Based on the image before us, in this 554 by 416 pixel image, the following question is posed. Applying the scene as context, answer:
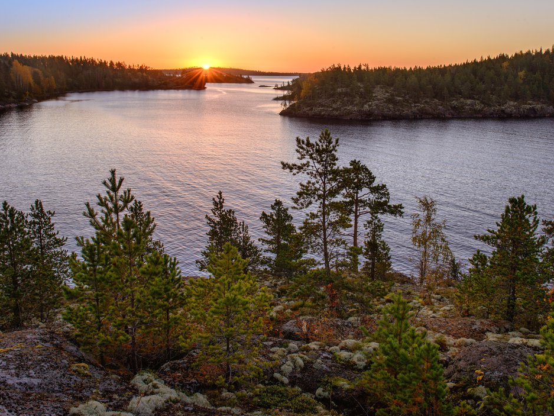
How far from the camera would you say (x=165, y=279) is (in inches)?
745

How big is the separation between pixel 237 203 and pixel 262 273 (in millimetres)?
27378

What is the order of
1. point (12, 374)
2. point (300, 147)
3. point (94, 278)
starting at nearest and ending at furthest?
point (12, 374) < point (94, 278) < point (300, 147)

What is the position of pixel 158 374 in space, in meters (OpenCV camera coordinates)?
(-5.18, 7.31, 17.96)

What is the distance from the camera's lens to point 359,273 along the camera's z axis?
151 feet

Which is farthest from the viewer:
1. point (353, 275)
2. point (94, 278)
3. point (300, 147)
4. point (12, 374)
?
point (353, 275)

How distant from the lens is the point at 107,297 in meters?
19.5

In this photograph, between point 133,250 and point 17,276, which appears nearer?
point 133,250

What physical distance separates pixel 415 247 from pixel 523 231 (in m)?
33.6

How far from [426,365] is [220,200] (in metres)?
32.3

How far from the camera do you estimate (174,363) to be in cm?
1909

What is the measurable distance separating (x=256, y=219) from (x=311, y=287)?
39.3 m

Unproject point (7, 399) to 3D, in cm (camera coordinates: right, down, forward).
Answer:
(-863, 616, 1354)

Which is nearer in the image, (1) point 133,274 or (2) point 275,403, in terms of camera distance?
(2) point 275,403

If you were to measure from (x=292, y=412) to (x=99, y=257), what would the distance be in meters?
11.5

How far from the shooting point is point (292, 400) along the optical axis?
1659 cm

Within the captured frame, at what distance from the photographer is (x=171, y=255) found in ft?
184

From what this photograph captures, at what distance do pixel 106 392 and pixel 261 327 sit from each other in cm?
650

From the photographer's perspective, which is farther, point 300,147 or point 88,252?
point 300,147

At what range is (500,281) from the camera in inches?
1016

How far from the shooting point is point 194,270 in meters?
51.5

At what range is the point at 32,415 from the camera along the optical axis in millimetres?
12805

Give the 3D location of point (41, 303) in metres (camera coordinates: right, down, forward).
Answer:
(-17.29, 7.02, 30.76)
